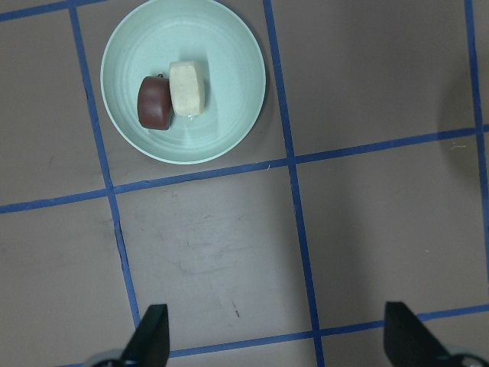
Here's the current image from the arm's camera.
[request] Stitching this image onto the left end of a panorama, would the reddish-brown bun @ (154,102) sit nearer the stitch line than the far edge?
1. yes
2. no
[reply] 2. no
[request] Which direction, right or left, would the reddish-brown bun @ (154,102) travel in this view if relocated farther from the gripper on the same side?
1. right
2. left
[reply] 2. left
